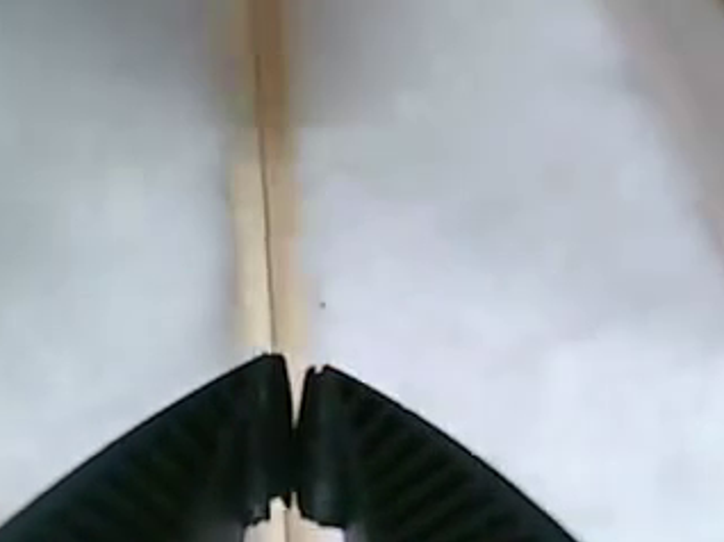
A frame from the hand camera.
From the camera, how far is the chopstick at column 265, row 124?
roughly 163 millimeters

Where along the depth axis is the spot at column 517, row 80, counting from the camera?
roughly 166 millimeters

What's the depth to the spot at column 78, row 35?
roughly 156 millimeters

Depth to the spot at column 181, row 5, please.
roughly 157 millimeters

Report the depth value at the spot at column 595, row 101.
roughly 169 millimeters

